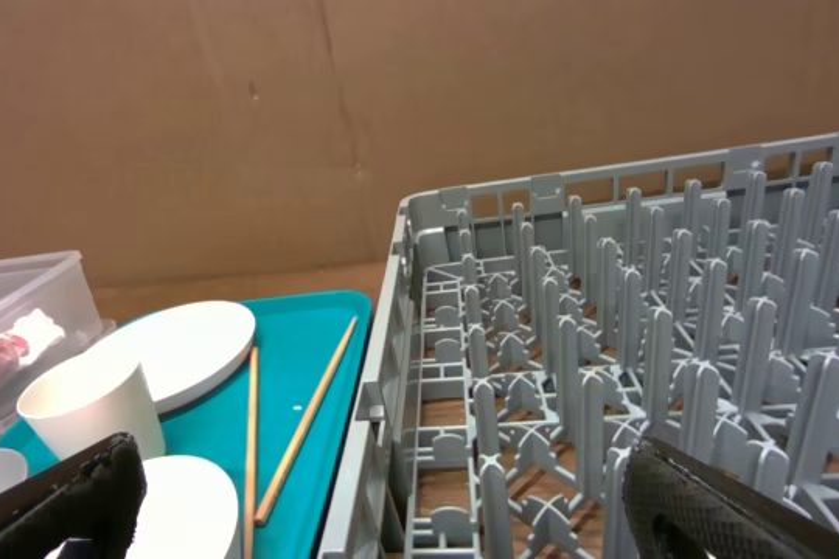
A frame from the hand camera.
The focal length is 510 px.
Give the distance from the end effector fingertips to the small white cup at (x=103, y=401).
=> 28.7 centimetres from the fingertips.
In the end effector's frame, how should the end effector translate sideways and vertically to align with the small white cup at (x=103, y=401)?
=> The gripper should go 17.7 centimetres left and 13.2 centimetres down.
